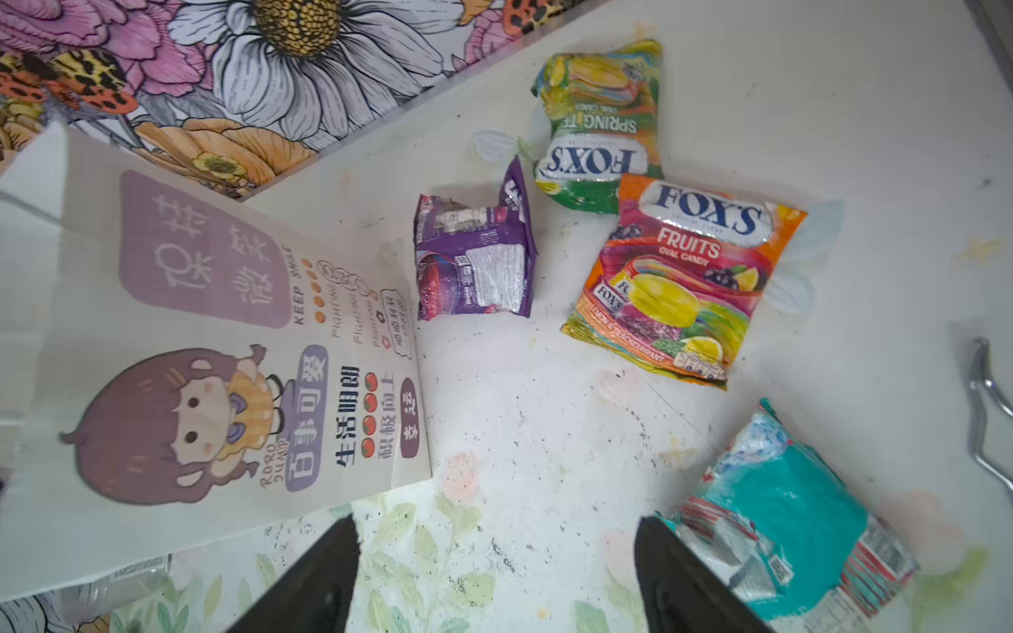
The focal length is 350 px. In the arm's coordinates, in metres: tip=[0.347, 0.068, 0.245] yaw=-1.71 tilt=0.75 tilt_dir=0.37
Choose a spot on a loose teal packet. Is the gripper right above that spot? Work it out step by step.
Loose teal packet: pixel (794, 526)
Where the gripper would land: (603, 441)
Gap right in the image ≈ 0.113 m
Gap up in the image ≈ -0.034 m
Image right, in the arm's axes = (cos(yaw), sin(yaw)) = (cos(-1.71), sin(-1.71)) = (-0.139, -0.990)
Image up, in the arm's axes = (-sin(yaw), cos(yaw)) = (0.990, -0.139)
Move = gap right · image right + gap up · image up = 0.113 · (-0.139, -0.990) + (-0.034) · (0.990, -0.139) = (-0.049, -0.107) m
Target = tip + move = (0.347, 0.068) + (-0.049, -0.107) = (0.298, -0.039) m
Length of the move = √((-0.049)² + (-0.107)²) = 0.118 m
Lined up (within 0.02 m)? 0.118 ≥ 0.02, so no
